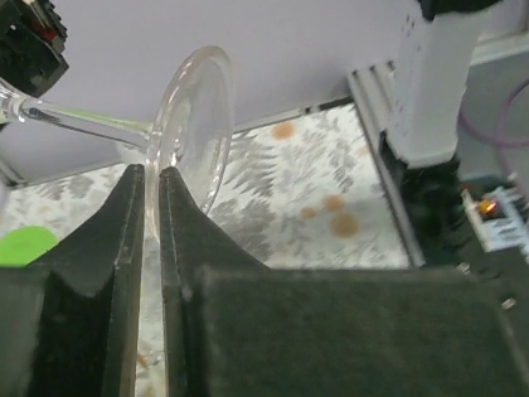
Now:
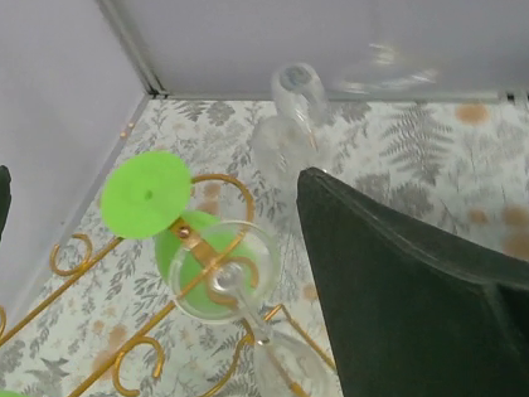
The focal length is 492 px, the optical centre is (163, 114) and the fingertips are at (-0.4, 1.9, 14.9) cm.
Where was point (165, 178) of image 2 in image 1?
[35, 248]
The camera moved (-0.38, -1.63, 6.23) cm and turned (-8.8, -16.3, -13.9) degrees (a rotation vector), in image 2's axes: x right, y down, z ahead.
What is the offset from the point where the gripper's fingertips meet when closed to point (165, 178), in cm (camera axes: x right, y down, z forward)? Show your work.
In image 1: (35, 248)
Lens distortion: small
With the camera's turn undone = (35, 248) rotated by (8.8, 16.3, 13.9) degrees = (160, 150)
Disparity in y = 150 - 178 = -28 px
Pixels from centre = 150 - 114 = 36 px
Depth = (focal length × move down - pixels from centre × move ahead) / disparity = (492 × (-1.63) - 36 × 6.23) / (-28) = (-801.96 - 224.28) / (-28) = -1026.24 / (-28) = 36.7 cm
Right of the camera = (x - centre x) × depth / focal length = (165 - 163) × 36.7 / 492 = 0.1 cm
Down from the camera = (y - centre y) × depth / focal length = (178 - 114) × 36.7 / 492 = 4.8 cm
From the fingertips = (right, down, depth) - fingertips = (0.1, 4.8, 36.7) - (-0.4, 1.9, 14.9) = (0.5, 2.9, 21.8) cm
Between the fingers? no
